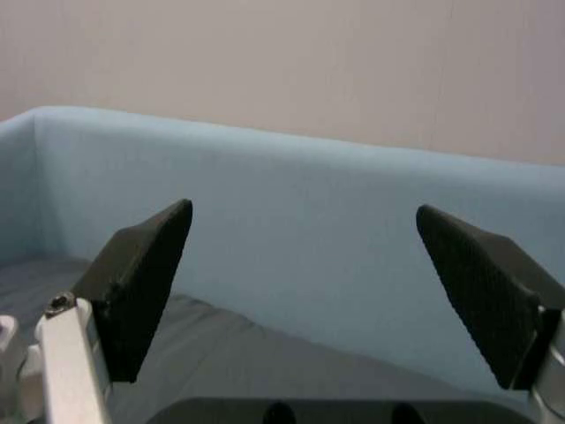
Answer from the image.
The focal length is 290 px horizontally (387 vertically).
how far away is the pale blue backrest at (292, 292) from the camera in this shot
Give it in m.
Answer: Close to 0.729 m.
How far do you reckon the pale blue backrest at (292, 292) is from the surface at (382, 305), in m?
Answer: Somewhere around 0.217 m.
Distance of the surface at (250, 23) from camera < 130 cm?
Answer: Yes
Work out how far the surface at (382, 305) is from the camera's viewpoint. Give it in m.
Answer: I'd estimate 0.668 m.
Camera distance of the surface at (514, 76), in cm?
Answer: It's 62.2 cm away.
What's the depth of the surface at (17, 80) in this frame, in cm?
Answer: It's 101.0 cm away.
